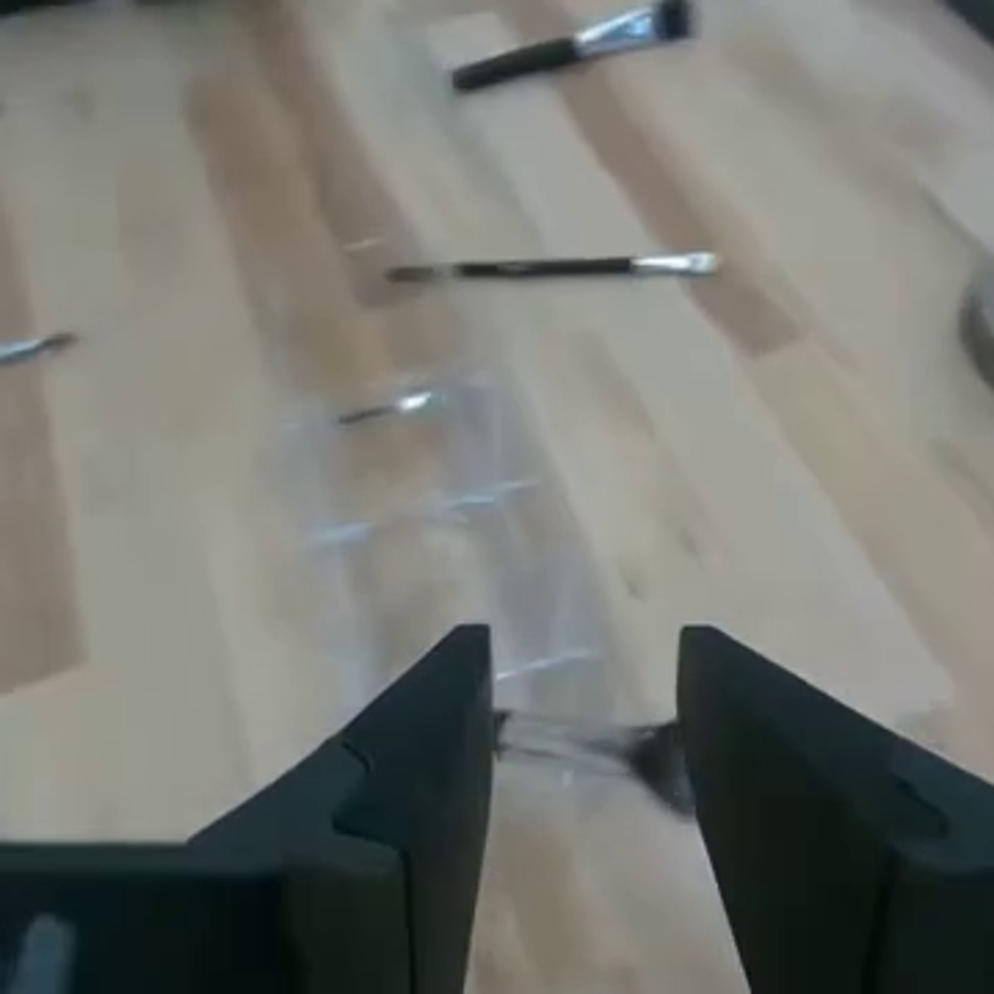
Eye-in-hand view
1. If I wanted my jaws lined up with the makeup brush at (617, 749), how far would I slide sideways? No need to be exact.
1 inch to the right
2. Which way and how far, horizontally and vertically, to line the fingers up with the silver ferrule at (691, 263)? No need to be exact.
3 inches to the right; 1 inch up
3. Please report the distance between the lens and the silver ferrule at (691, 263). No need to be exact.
15 inches
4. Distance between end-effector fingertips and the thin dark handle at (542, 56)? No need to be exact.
17 inches
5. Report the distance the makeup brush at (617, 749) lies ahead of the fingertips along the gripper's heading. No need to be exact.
6 inches
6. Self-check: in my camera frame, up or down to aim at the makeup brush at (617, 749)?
down
